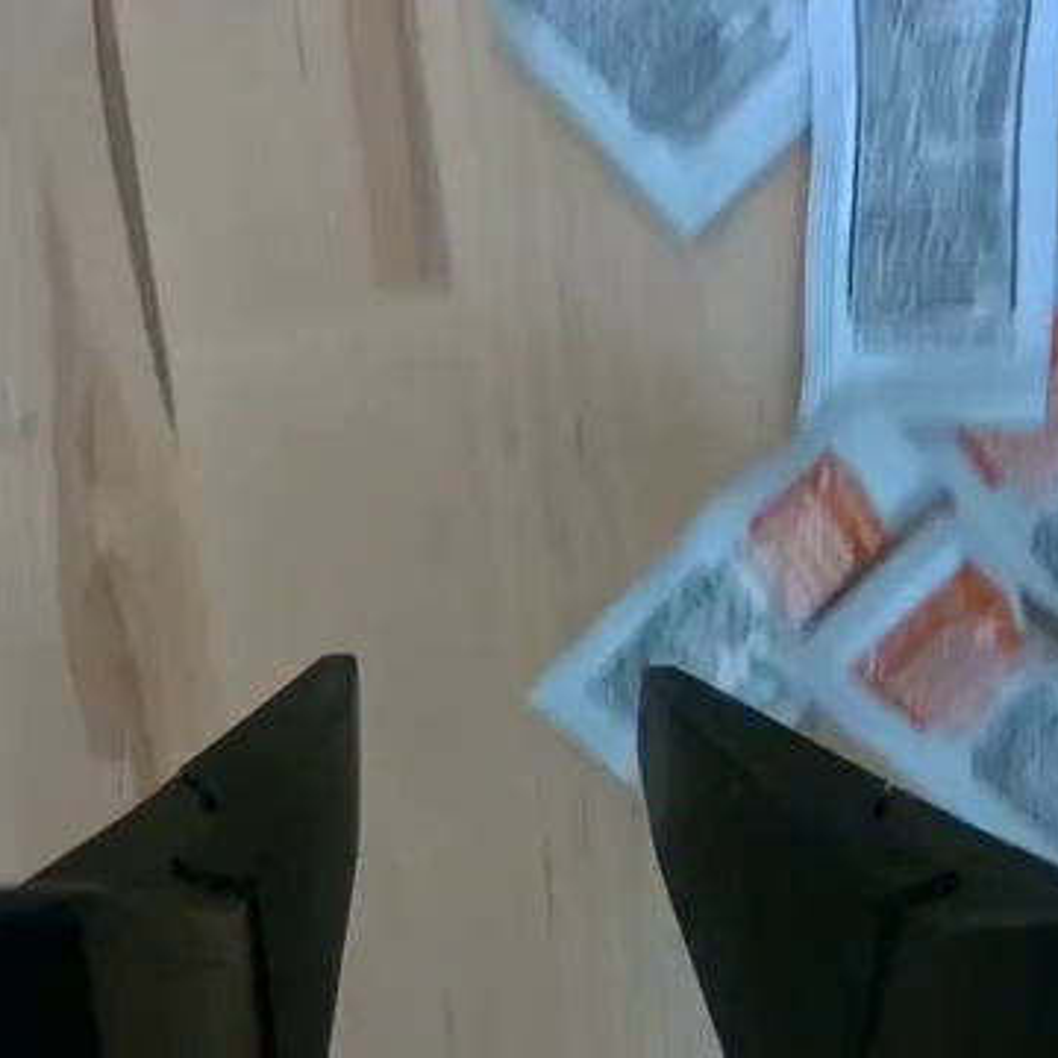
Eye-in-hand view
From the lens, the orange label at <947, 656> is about 13.0cm away.
